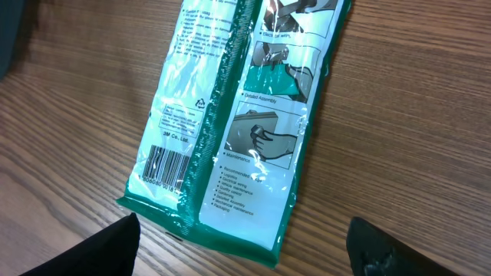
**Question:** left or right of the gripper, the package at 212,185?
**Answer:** left

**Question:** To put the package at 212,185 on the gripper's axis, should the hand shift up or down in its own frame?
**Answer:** Move down.

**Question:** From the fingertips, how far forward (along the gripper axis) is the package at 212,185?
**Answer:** Looks like 8.7 cm.

